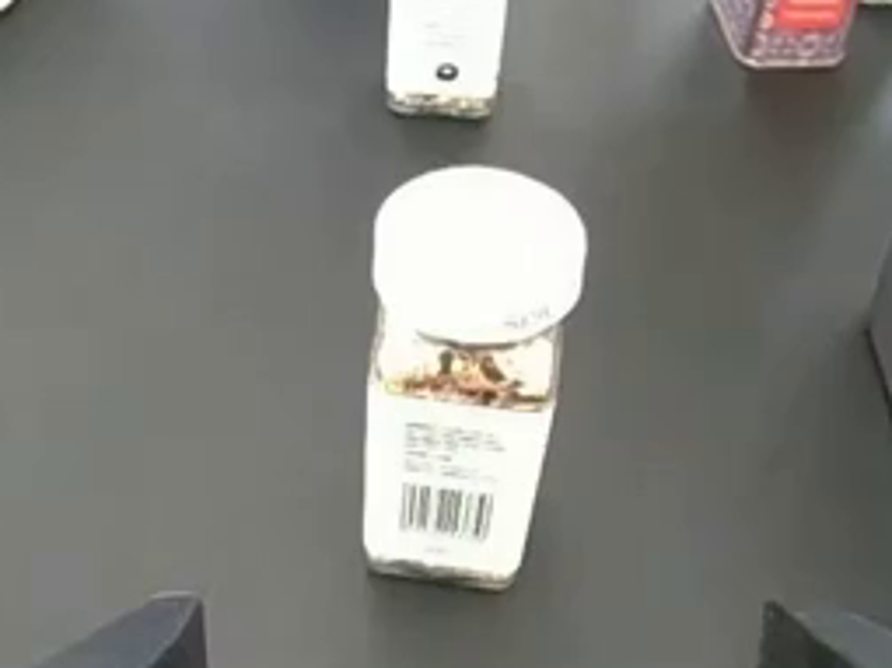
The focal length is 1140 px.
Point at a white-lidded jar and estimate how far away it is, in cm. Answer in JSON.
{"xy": [470, 379], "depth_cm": 24.7}
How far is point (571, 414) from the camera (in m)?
0.352
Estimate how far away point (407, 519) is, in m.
0.287
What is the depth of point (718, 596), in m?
0.312
